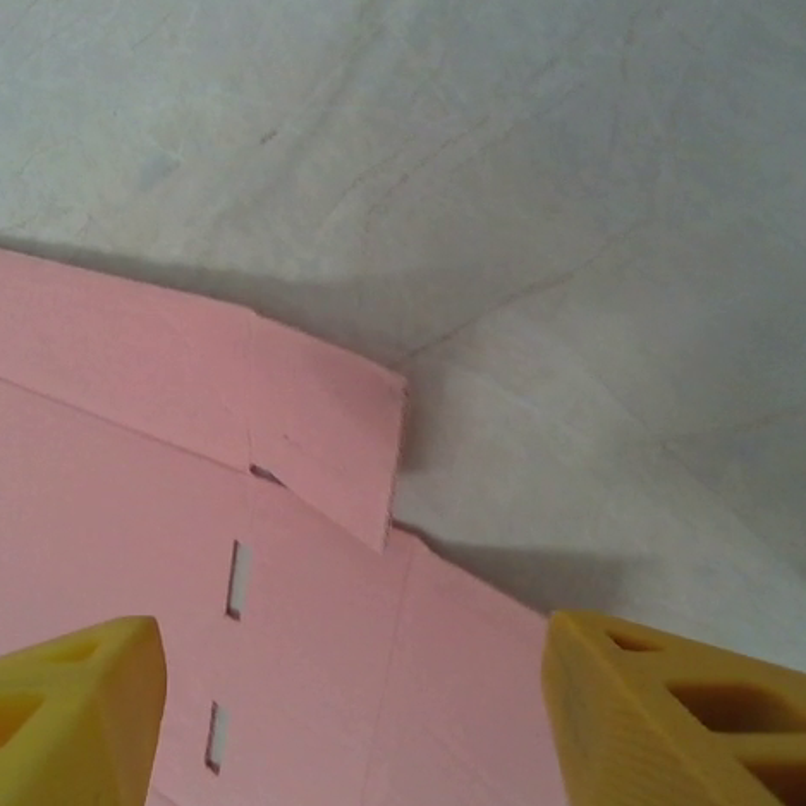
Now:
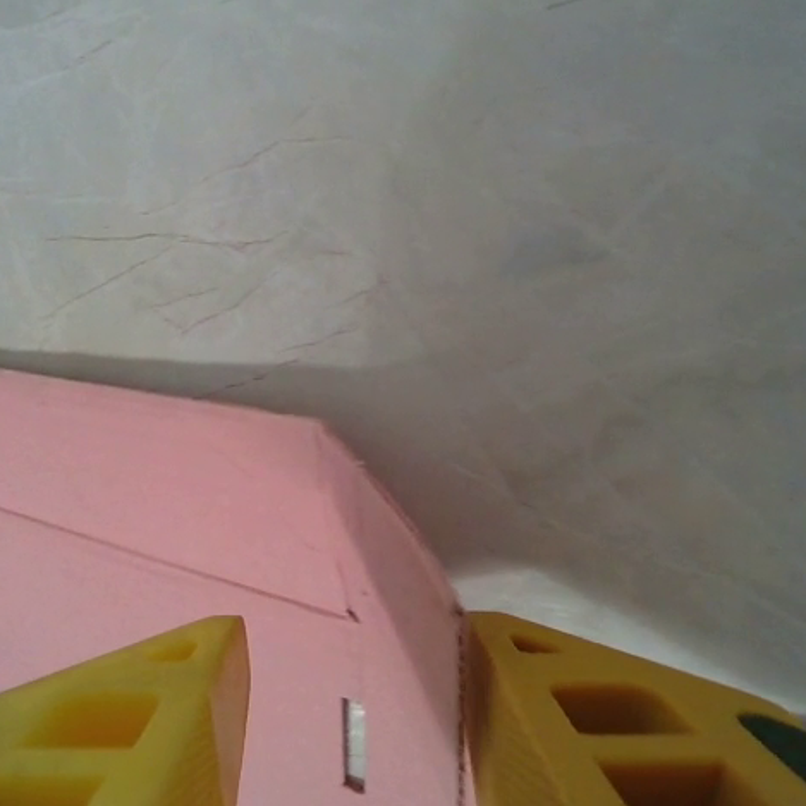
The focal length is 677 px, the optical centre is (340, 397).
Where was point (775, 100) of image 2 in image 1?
[221, 64]
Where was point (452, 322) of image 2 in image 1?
[124, 228]
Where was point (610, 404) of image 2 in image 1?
[198, 245]
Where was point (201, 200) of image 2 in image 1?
[1, 204]
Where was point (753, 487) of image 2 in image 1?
[263, 264]
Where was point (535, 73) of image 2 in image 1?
[132, 81]
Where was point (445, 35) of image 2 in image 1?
[94, 74]
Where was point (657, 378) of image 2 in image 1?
[212, 222]
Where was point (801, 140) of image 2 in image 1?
[234, 79]
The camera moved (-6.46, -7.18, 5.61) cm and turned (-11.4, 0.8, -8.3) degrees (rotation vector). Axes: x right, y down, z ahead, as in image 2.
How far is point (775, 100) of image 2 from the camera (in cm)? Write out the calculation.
Match in image 1: (221, 64)
Lens distortion: small
Without the rotation = (221, 64) rotated by (11.4, -0.8, 8.3) degrees = (261, -142)
Shift in x = 261 - 775 = -514 px
Pixels from centre = 261 - 340 = -79 px
Depth = (focal length * move right - pixels from centre * move ahead) / shift = (677 * (-6.46) - (-79) * 5.61) / (-514) = (-4373.42 - (-443.19)) / (-514) = -3930.23 / (-514) = 7.6 cm
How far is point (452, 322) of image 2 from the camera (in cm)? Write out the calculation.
Match in image 1: (124, 228)
Lens distortion: small
Without the rotation = (124, 228) rotated by (11.4, -0.8, 8.3) degrees = (135, 41)
Shift in x = 135 - 452 = -317 px
Pixels from centre = 135 - 340 = -205 px
Depth = (focal length * move right - pixels from centre * move ahead) / shift = (677 * (-6.46) - (-205) * 5.61) / (-317) = (-4373.42 - (-1150.05)) / (-317) = -3223.37 / (-317) = 10.2 cm
